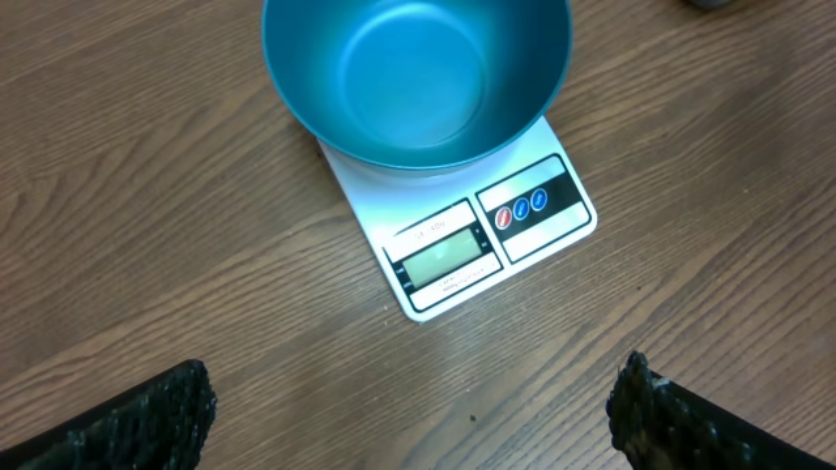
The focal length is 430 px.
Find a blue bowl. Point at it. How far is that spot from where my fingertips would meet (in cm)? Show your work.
Where the fingertips would meet: at (415, 385), depth: about 9.5 cm
Blue bowl: at (416, 80), depth: about 29.0 cm
Forward = object depth - fingertip depth = 29.0 - 9.5 = 19.5 cm
Right of the fingertips: about -0.1 cm
Down from the fingertips: about -14.0 cm
Distance = sqrt(forward^2 + right^2 + down^2) = sqrt(19.5^2 + (-0.1)^2 + (-14.0)^2) = 24.0 cm
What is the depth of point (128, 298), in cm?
29.6
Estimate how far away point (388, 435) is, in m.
0.285
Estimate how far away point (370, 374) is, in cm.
29.1
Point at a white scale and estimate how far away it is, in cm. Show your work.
Location: (460, 226)
Edge pixels: (366, 235), (558, 139)
Apparent size = sqrt((558 - 366)^2 + (235 - 139)^2) = 215 px
Actual size: about 15.2 cm
Distance from the camera = focal length * actual size / apparent size = 430 * 15.2 / 215 = 30.4 cm
